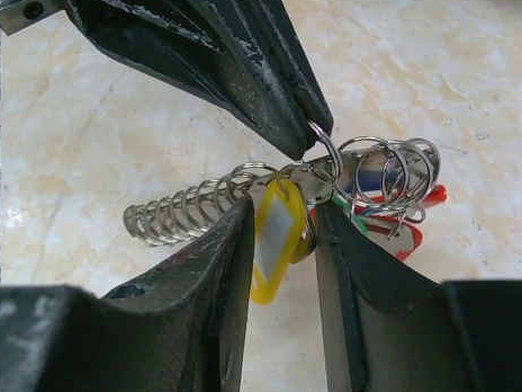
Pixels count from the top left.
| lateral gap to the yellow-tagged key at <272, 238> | left by 0.5 cm |
